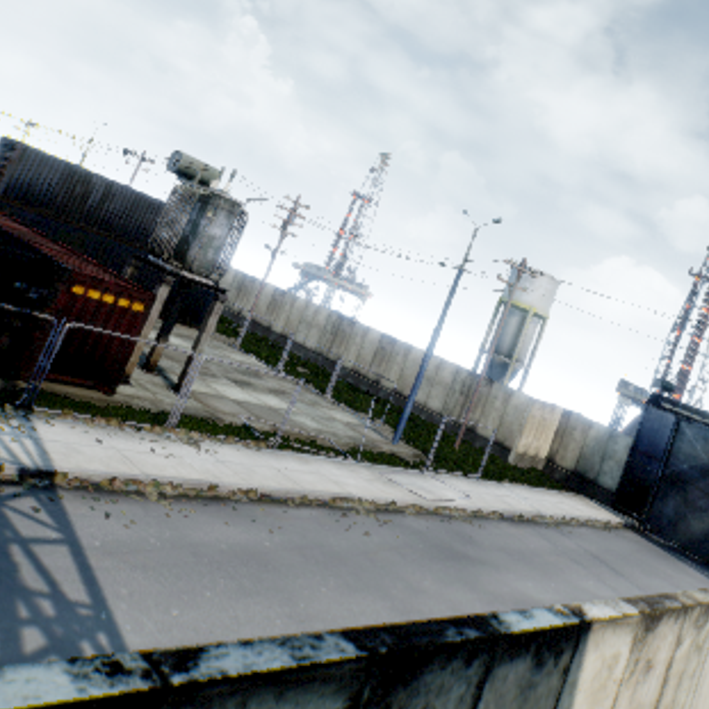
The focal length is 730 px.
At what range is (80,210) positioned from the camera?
38174mm

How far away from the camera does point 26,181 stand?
35848 mm

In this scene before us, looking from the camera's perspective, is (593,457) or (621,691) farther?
(593,457)

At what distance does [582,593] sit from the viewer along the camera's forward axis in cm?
2121

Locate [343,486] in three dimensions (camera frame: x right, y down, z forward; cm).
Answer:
(-23, 348, 2149)

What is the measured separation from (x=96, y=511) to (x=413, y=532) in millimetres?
9210

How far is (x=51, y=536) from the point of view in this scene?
41.0ft

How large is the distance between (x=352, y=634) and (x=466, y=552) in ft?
57.0

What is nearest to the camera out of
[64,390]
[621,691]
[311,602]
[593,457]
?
[621,691]

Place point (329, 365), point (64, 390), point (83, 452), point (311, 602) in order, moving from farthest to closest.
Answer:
point (329, 365) > point (64, 390) > point (83, 452) > point (311, 602)

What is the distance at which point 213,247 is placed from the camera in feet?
77.4

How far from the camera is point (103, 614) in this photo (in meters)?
10.9

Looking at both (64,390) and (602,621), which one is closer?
(602,621)

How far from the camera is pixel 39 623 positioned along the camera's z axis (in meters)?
10.2

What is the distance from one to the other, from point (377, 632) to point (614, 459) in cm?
3639

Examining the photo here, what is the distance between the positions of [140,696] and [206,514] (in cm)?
1341

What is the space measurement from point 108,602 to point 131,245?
1267 inches

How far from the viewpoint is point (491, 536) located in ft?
76.9

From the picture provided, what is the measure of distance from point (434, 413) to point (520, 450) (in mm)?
5513

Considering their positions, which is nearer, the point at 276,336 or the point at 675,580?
the point at 675,580

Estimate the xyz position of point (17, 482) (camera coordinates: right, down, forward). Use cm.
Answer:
(-588, 208, 1395)

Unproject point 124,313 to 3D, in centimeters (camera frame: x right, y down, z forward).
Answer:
(-620, -128, 2046)

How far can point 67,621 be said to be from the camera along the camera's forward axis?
10.5m
